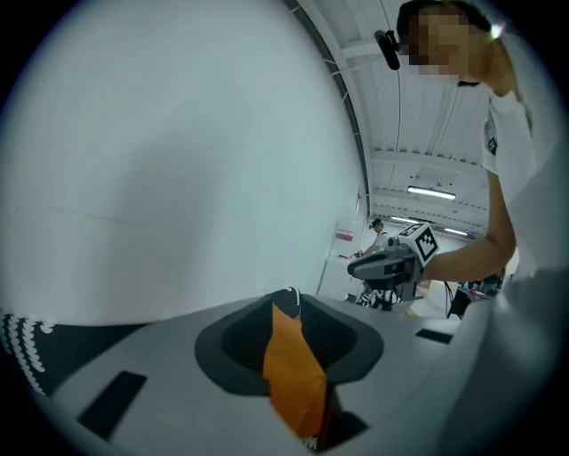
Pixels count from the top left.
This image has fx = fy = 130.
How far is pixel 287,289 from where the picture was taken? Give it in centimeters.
Around 83.1 centimeters.
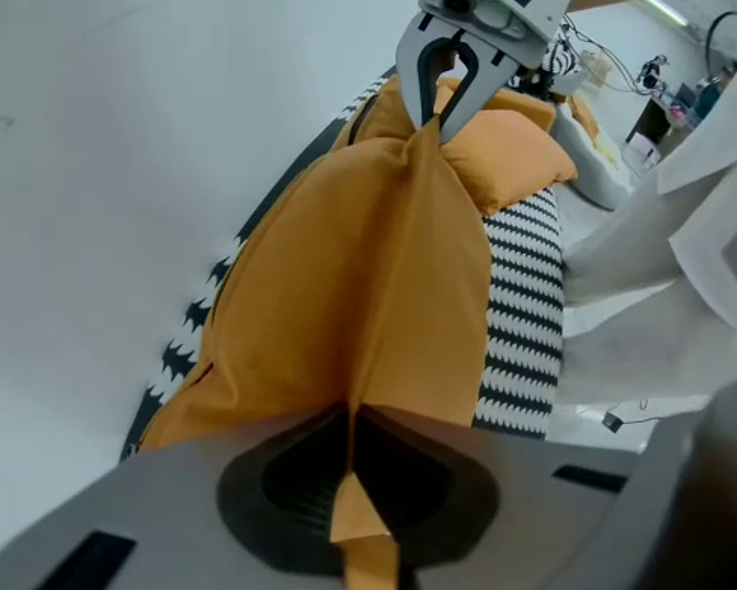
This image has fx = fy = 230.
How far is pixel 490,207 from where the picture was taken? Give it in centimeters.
Around 59.8 centimeters.
